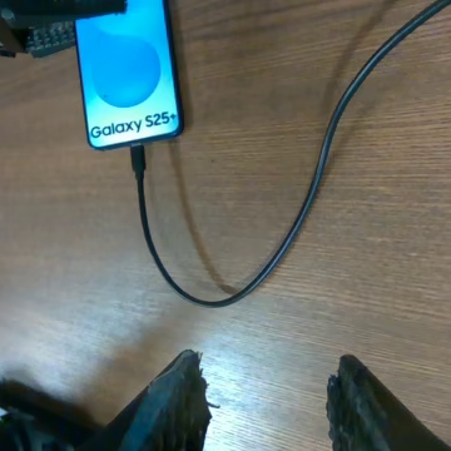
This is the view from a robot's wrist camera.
### distance from camera to the phone?
around 307 mm

### How far must the end effector travel sideways and vertically to aim directly at the phone?
left by 112 mm; up by 63 mm

